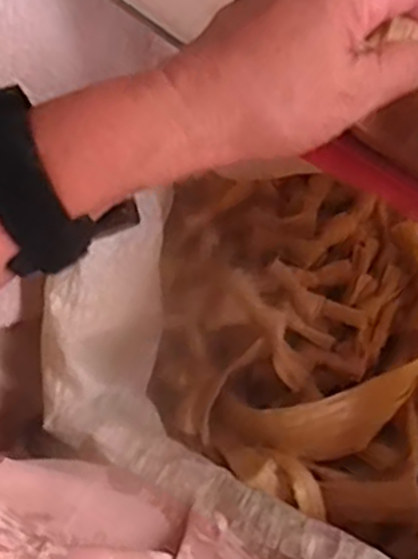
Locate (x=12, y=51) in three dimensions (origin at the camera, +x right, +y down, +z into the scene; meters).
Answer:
(-0.096, -0.113, 0.386)

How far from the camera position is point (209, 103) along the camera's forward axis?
27.1 centimetres

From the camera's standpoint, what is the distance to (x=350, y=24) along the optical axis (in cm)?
28.3

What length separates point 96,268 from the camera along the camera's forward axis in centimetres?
40.3

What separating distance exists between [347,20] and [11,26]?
0.609 feet

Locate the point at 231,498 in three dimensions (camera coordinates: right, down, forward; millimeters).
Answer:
(13, 111, 405)

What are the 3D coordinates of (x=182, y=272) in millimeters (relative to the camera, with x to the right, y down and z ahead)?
(-17, -6, 527)

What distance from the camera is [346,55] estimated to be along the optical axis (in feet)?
0.919

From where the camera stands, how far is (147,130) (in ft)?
0.888

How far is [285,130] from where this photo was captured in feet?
0.922

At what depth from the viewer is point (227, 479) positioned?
1.387 feet

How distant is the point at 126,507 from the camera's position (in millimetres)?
312

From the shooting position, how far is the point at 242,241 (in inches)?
21.18
